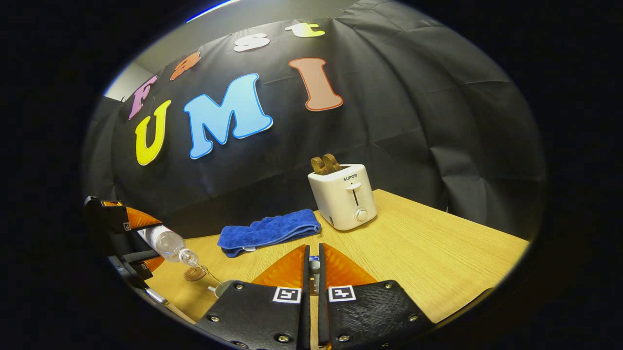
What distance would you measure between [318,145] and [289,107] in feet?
0.65

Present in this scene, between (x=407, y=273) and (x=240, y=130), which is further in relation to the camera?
(x=240, y=130)

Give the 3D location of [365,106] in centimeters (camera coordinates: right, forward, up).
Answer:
(24.4, 55.3, 39.8)

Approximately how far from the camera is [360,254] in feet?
0.85

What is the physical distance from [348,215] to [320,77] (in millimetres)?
631

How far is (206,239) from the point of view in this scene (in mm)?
576

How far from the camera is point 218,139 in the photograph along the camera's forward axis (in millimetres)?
503

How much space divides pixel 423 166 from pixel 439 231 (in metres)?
0.47

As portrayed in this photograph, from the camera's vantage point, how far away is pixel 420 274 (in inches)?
5.87

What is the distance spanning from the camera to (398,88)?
48.1 cm

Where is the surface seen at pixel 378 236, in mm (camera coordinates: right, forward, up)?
(149, 300, -108)

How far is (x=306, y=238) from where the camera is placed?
40.0 centimetres

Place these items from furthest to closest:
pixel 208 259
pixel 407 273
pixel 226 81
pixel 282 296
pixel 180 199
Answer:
pixel 180 199 > pixel 226 81 > pixel 208 259 > pixel 407 273 > pixel 282 296

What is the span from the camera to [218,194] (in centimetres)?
55.3

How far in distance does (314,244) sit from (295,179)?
29.5cm

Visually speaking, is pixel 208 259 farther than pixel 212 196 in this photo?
No

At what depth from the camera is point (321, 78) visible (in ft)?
1.71

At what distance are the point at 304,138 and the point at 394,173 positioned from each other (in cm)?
40.1

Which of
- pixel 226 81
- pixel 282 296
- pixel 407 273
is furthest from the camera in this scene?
pixel 226 81

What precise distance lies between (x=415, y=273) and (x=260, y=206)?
1.776ft

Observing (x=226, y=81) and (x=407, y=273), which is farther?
(x=226, y=81)

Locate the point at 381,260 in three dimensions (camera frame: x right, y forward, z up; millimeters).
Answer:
(122, 219, -131)

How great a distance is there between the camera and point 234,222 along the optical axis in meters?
0.59
